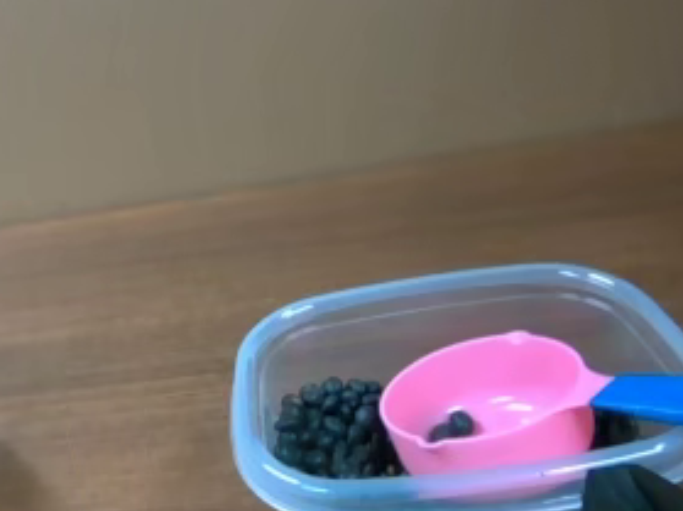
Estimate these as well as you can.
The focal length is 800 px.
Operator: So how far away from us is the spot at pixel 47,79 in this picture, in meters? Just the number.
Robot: 0.568
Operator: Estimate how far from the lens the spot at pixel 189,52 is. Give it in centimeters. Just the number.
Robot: 57.3
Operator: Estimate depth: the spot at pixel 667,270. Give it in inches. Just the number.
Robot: 18.5
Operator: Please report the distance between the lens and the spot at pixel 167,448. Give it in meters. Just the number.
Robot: 0.377
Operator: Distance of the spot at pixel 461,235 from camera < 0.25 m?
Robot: no
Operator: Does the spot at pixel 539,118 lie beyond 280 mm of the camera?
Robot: yes
